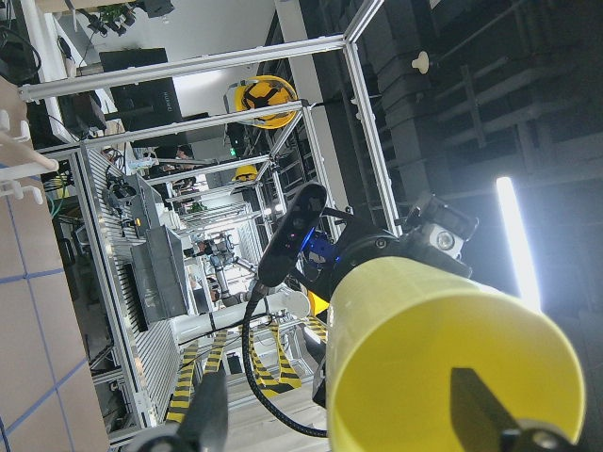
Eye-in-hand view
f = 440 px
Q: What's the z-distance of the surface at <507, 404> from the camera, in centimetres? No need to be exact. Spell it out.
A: nineteen centimetres
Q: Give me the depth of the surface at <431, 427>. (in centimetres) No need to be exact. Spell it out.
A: nineteen centimetres
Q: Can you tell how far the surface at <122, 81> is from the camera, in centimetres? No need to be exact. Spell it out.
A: one hundred eighteen centimetres
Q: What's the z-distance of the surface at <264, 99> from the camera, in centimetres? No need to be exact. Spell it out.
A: one hundred ninety-six centimetres
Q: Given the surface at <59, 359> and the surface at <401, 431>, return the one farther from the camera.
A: the surface at <59, 359>
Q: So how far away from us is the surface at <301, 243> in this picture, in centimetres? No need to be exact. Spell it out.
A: thirty-two centimetres
